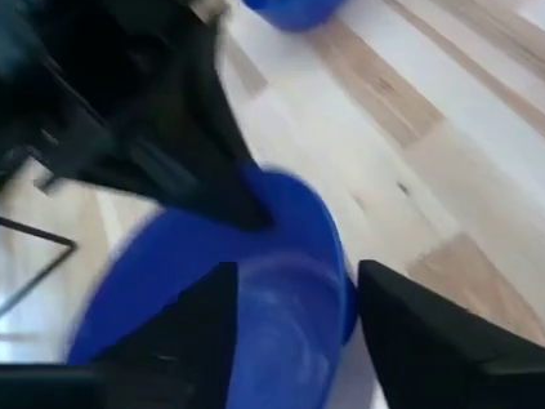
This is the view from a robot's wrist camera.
Prompt: Tell me the distance from the viewpoint to the spot at (449, 14). (Unit: cm)
Response: 34.3 cm

Prompt: Which is nearest the camera out of the spot at (166, 316) and the spot at (97, 382)?
Response: the spot at (97, 382)

Prompt: State how much farther from the camera the spot at (214, 160) is than the spot at (432, 327). (Unit: cm)
Response: 8.6 cm

Prompt: Estimate depth: the spot at (353, 129). (Unit: cm)
Response: 35.1 cm

Prompt: Estimate the camera's range to the spot at (455, 137). (Unit: cm)
Response: 30.6 cm

